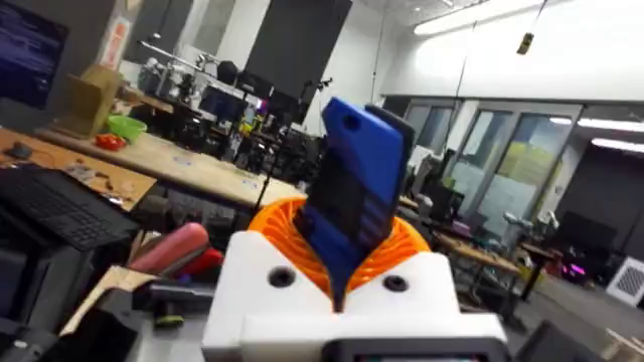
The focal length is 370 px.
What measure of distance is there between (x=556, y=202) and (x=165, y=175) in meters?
5.114

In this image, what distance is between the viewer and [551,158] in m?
4.956

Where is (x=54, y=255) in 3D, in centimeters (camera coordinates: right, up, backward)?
(-99.7, -29.5, -134.8)

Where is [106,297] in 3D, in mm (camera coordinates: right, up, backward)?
(-175, -97, -292)

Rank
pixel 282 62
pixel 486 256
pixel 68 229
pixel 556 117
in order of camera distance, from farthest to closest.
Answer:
1. pixel 282 62
2. pixel 556 117
3. pixel 486 256
4. pixel 68 229

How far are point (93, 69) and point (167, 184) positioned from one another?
33.10 inches

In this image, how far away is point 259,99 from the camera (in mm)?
4988

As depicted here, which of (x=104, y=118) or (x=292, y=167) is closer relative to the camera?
(x=104, y=118)

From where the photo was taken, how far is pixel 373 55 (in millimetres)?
7984

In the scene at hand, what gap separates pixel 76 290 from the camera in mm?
1693

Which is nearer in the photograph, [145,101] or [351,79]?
[145,101]

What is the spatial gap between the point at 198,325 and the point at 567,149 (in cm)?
566.4

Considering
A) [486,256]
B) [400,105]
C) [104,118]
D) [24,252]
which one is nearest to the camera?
[24,252]

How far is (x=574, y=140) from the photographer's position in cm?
485.7

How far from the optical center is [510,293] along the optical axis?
447.4 centimetres

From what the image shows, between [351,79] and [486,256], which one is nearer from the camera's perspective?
[486,256]

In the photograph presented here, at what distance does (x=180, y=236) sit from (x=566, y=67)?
5103mm

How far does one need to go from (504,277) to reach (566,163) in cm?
176.1

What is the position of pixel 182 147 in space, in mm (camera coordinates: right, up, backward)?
(-1181, 234, -3022)

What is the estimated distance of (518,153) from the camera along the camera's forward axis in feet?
17.823

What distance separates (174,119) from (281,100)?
1721mm

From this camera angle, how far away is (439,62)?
6935 mm

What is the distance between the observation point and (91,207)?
987mm
